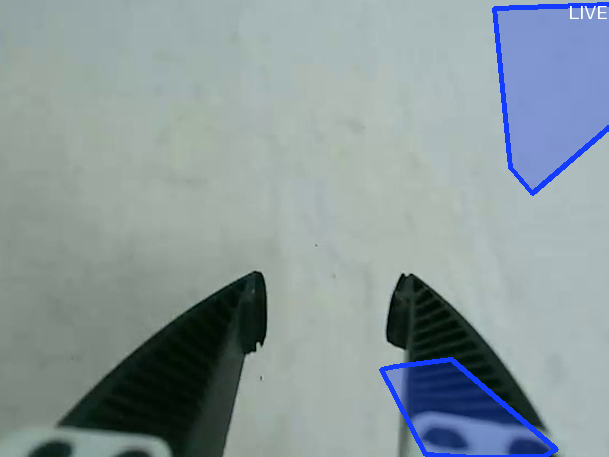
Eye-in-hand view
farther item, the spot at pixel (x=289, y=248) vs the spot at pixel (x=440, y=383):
spot at pixel (x=289, y=248)
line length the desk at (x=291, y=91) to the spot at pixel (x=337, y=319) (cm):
10.6
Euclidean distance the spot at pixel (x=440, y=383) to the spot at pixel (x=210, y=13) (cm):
21.1
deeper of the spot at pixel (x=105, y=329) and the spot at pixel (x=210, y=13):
spot at pixel (x=210, y=13)
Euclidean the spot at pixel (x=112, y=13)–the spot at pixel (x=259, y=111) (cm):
9.2
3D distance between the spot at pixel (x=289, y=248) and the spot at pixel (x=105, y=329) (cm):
8.0
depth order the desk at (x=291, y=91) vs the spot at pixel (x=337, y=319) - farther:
desk at (x=291, y=91)
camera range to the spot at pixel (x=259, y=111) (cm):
22.4
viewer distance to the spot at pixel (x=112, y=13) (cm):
24.0
